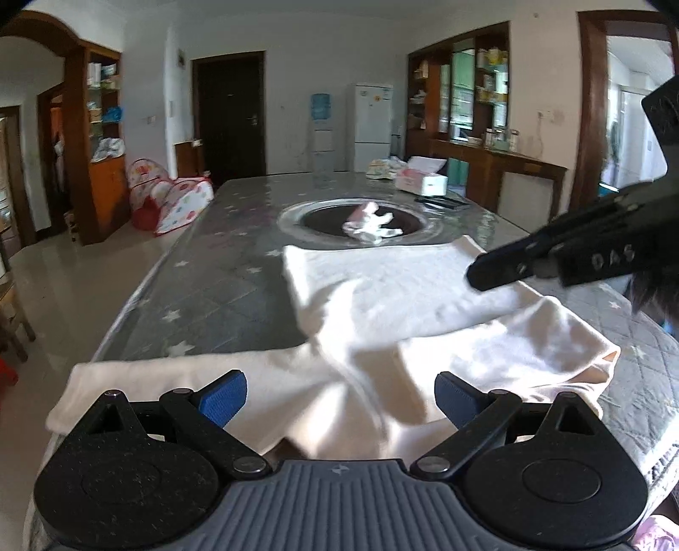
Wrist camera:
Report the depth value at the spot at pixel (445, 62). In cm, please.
Estimated at 303.6 cm.
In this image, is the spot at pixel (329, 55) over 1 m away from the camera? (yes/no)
yes
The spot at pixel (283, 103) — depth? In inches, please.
About 139.2 in from the camera.
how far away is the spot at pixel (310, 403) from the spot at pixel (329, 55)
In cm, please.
I'd say 444.6 cm.
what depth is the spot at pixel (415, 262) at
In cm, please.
Somewhere near 39.5 cm.
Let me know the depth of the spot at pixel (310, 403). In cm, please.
Looks like 18.5 cm.
